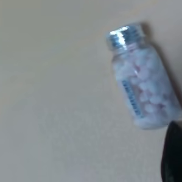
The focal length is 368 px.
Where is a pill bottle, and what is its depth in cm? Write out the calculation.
Pixel: (140, 77)
Endpoints: (118, 87), (164, 66)
Span in pixels = √((164 − 118)² + (87 − 66)²) = 51 px
Actual span ≈ 4.0 cm
Depth = focal length × actual span / span in pixels = 368 × 4.0 / 51 = 28.9 cm
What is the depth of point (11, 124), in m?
0.338
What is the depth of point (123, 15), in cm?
31.4
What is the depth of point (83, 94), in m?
0.323
